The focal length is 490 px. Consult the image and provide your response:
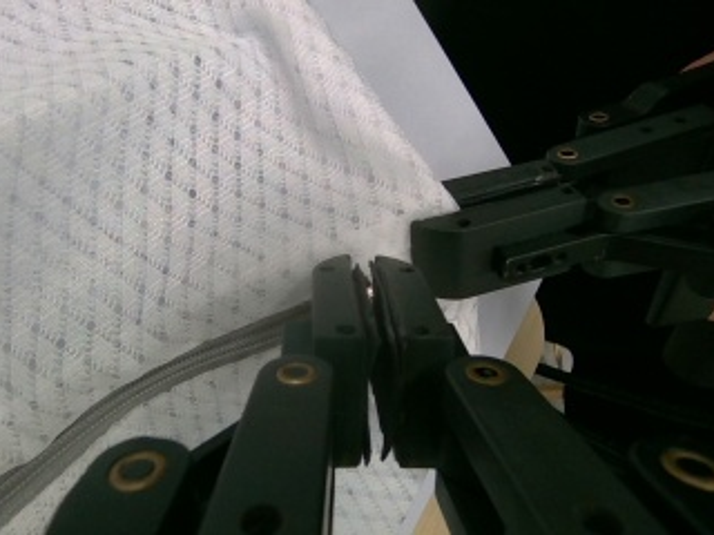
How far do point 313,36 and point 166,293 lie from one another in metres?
0.081

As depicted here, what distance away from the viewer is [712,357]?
168mm

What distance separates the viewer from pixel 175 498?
0.164 ft

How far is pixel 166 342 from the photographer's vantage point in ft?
0.349

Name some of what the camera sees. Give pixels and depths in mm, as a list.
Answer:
- zipper (121, 406): 97 mm

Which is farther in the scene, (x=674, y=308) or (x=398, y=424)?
(x=674, y=308)

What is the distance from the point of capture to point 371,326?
0.292ft

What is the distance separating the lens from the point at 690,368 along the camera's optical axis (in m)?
0.175

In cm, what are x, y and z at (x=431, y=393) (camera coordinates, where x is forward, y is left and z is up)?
(7.6, -1.1, -2.0)

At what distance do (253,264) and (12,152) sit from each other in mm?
60

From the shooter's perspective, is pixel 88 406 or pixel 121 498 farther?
pixel 88 406

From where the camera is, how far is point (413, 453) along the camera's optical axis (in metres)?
0.080

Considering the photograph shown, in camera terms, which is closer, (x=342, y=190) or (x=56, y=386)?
(x=56, y=386)

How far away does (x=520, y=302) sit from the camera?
0.258m

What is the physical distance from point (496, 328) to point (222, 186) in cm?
15.9

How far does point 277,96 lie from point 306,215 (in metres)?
0.033

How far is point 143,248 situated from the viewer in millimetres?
118

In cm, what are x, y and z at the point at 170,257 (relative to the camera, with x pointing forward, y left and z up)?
(12.1, 4.8, 0.3)
